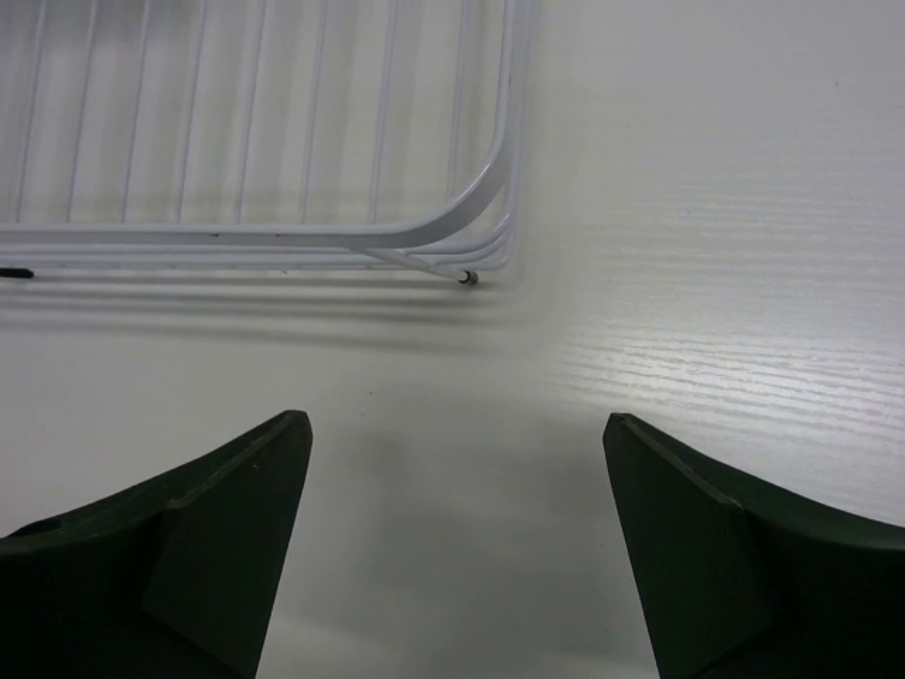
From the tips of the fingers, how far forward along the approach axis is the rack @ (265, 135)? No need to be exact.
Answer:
0.16 metres.
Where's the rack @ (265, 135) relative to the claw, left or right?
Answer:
Left.
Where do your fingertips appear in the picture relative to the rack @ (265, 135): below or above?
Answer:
Below.
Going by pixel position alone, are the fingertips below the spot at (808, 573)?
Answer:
No.
